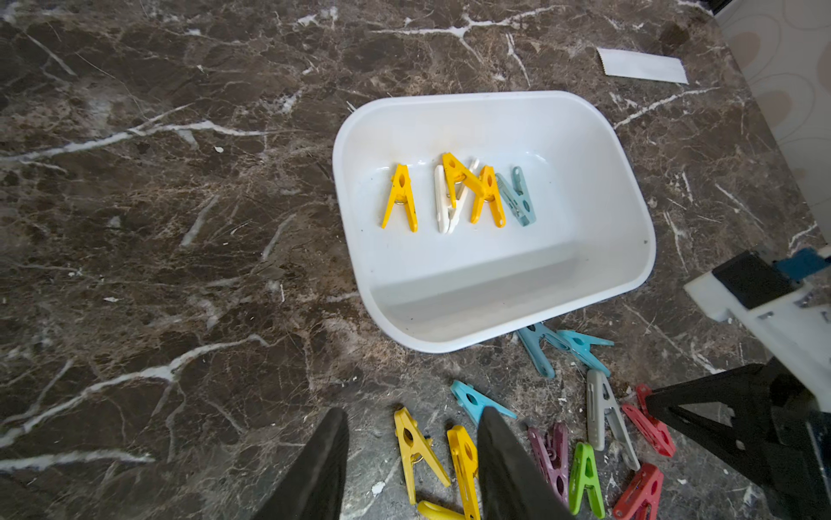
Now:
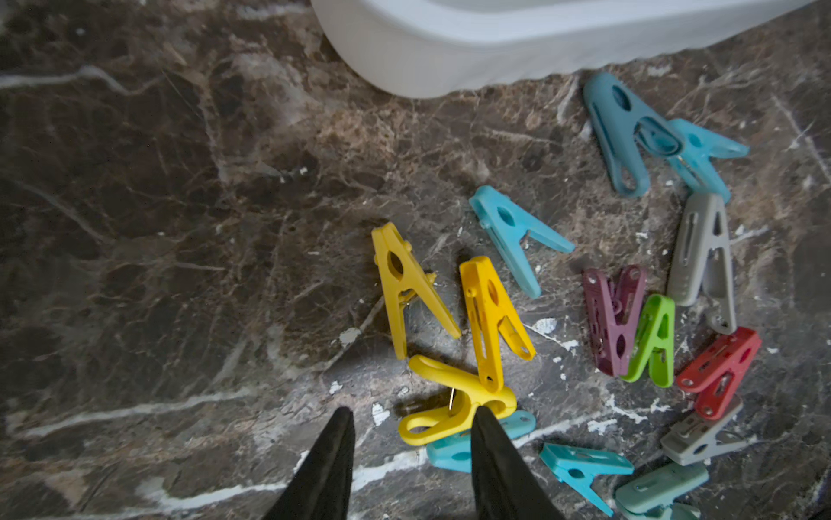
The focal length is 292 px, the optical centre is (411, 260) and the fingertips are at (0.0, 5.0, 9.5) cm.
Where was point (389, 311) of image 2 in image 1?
[405, 469]
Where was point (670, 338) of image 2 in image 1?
[595, 476]
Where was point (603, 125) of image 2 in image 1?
[522, 337]
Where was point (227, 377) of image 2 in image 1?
out of view
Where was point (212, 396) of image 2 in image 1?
out of view
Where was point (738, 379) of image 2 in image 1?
[655, 508]
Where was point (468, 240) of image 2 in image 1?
[451, 413]
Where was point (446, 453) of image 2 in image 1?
out of view
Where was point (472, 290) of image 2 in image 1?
[456, 450]
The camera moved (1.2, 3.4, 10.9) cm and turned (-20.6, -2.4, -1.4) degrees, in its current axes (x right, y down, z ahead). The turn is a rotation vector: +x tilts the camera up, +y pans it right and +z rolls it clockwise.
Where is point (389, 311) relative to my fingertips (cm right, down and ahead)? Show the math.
Match in image 1: (405, 469)
Lens distortion: small, but non-square pixels can throw off triangulation
Estimated depth ≈ 12.4 cm
Right of the camera = (x - centre x) · depth / focal length = (389 - 411) · 12.4 / 292 = -0.9 cm
Down from the camera = (y - centre y) · depth / focal length = (311 - 260) · 12.4 / 292 = 2.2 cm
From the fingertips = (right, down, depth) - fingertips = (-0.9, 2.2, 12.4) - (0.0, 5.0, 9.5) = (-0.9, -2.8, 2.9) cm
Between the fingers? no
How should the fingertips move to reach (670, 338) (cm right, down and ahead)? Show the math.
Match in image 1: (595, 476)
Lens distortion: small
Corrected for the turn = (595, 476) rotated by (20.6, 2.4, 1.4) degrees = (576, 350)
Shift in x = 576 - 670 = -94 px
Pixels from centre = 576 - 411 = 165 px
Depth = (focal length · move right - pixels from centre · move ahead) / shift = (292 · 1.2 - 165 · 10.9) / (-94) = (350.4 - 1798.5) / (-94) = -1448.1 / (-94) = 15.4 cm
Right of the camera ≈ 13.8 cm
Down from the camera ≈ 3.9 cm
From the fingertips = (right, down, depth) - fingertips = (13.8, 3.9, 15.4) - (0.0, 5.0, 9.5) = (13.8, -1.1, 5.9) cm
Between the fingers? no
